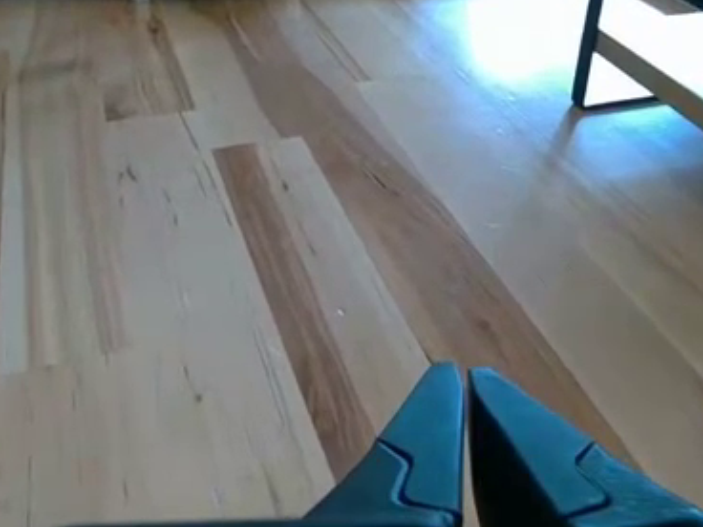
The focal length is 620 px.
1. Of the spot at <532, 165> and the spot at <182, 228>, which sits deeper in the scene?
The spot at <532, 165>
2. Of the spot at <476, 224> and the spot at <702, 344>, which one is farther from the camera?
The spot at <476, 224>
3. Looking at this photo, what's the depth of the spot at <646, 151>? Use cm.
Approximately 31.4 cm
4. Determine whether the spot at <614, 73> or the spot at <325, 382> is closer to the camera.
The spot at <325, 382>
